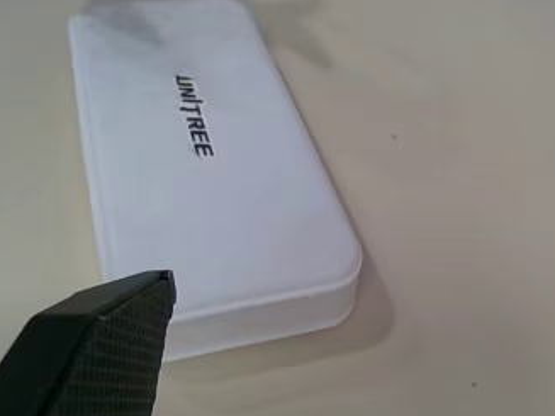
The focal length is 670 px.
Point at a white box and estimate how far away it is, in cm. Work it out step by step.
Position in the image: (211, 187)
Opposite edges: (91, 191), (313, 145)
Apparent span = √((313 - 91)² + (191 - 145)²) = 227 px
True span ≈ 8.0 cm
Depth = focal length × true span / apparent span = 670 × 8.0 / 227 = 23.6 cm
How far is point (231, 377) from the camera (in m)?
0.213
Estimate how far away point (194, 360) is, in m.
0.213
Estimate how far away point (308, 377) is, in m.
0.217
